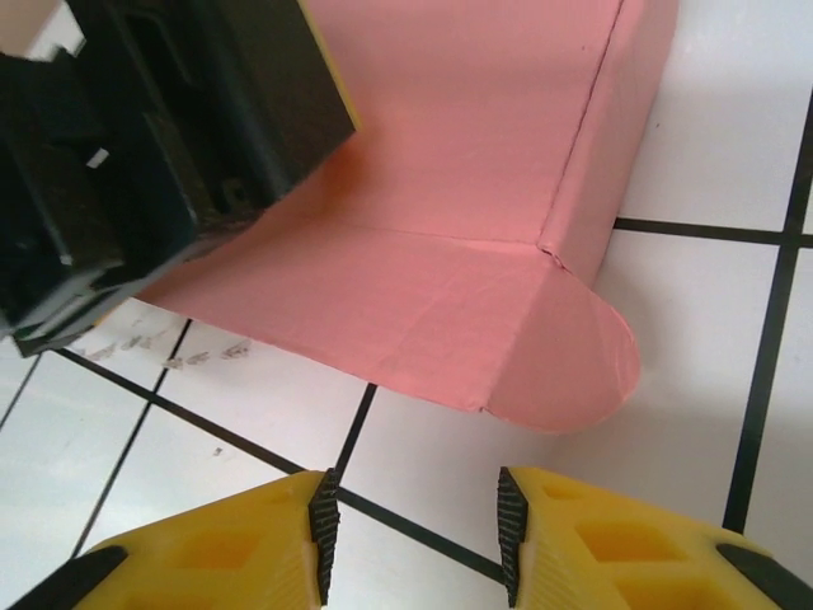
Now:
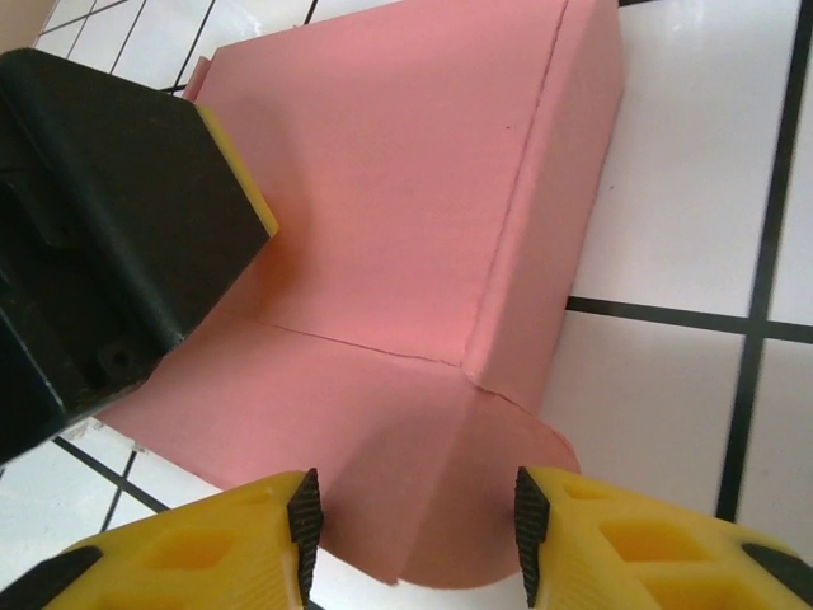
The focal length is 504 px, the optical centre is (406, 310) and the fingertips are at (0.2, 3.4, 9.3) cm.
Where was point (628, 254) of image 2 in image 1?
[672, 182]
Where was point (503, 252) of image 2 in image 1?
[581, 145]
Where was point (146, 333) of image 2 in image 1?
[256, 184]
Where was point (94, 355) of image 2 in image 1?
[219, 185]
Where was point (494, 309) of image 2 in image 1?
[572, 192]
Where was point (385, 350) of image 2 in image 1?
[458, 236]
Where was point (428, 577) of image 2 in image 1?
[512, 415]
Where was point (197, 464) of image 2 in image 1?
[271, 334]
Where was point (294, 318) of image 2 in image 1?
[363, 216]
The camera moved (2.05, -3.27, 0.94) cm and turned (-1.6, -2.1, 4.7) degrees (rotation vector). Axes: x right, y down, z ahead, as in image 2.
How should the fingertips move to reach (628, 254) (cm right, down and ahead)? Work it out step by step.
In image 1: (672, 182)
Lens distortion: small
Without the rotation = (672, 182) rotated by (1.6, 2.1, -4.7) degrees = (686, 141)
Parallax in y = 141 - 254 = -113 px
Pixels from centre = 141 - 310 = -169 px
Depth = (focal length * move down - pixels from centre * move ahead) / parallax = (504 * (-3.27) - (-169) * 0.94) / (-113) = (-1648.08 - (-158.86)) / (-113) = -1489.22 / (-113) = 13.2 cm
Right of the camera = (x - centre x) * depth / focal length = (628 - 406) * 13.2 / 504 = 5.8 cm
Down from the camera = (y - centre y) * depth / focal length = (254 - 310) * 13.2 / 504 = -1.5 cm
Offset = (right, down, depth) - fingertips = (5.8, -1.5, 13.2) - (0.2, 3.4, 9.3) = (5.6, -4.9, 3.9) cm
Between the fingers? no
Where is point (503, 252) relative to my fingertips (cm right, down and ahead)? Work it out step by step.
In image 1: (581, 145)
Lens distortion: small
Without the rotation = (581, 145) rotated by (1.6, 2.1, -4.7) degrees = (589, 112)
Parallax in y = 112 - 252 = -140 px
Pixels from centre = 112 - 310 = -198 px
Depth = (focal length * move down - pixels from centre * move ahead) / parallax = (504 * (-3.27) - (-198) * 0.94) / (-140) = (-1648.08 - (-186.12)) / (-140) = -1461.96 / (-140) = 10.4 cm
Right of the camera = (x - centre x) * depth / focal length = (503 - 406) * 10.4 / 504 = 2.0 cm
Down from the camera = (y - centre y) * depth / focal length = (252 - 310) * 10.4 / 504 = -1.2 cm
Offset = (right, down, depth) - fingertips = (2.0, -1.2, 10.4) - (0.2, 3.4, 9.3) = (1.8, -4.6, 1.1) cm
Between the fingers? no
